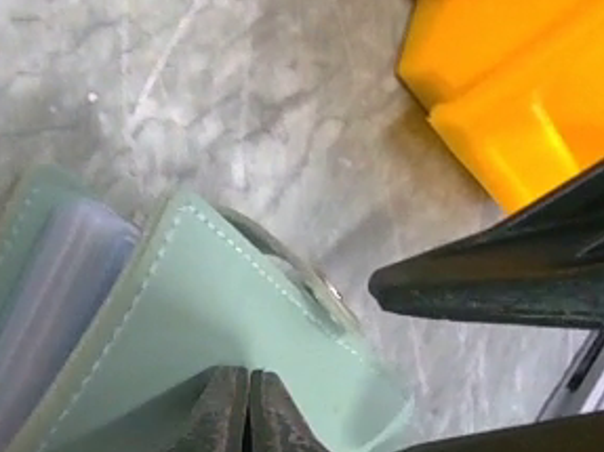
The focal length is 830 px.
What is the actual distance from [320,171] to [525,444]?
9.6cm

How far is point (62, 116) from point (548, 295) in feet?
0.321

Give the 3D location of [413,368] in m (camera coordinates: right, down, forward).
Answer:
(0.040, 0.051, 0.295)

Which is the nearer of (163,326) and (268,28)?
(163,326)

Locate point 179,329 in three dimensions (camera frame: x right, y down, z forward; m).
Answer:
(-0.020, 0.017, 0.136)

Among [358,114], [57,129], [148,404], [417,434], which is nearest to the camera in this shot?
[148,404]

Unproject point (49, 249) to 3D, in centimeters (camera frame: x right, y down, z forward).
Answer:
(-4.8, 0.4, 15.5)

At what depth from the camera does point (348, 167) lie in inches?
9.90

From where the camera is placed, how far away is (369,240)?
0.265m

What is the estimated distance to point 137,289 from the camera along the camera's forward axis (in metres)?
0.128

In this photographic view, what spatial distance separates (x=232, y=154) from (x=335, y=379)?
0.209 ft

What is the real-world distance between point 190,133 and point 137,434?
0.279 ft

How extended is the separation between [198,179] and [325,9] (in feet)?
0.235

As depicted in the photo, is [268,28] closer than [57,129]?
No

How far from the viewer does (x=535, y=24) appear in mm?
241

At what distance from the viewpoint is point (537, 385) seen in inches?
16.10

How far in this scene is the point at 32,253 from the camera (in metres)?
0.154

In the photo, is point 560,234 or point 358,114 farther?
point 358,114

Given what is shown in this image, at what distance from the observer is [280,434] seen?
0.352 feet

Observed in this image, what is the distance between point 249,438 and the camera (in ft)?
0.403

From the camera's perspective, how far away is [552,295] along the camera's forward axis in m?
0.146

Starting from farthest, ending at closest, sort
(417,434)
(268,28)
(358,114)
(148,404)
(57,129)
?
(417,434) → (358,114) → (268,28) → (57,129) → (148,404)
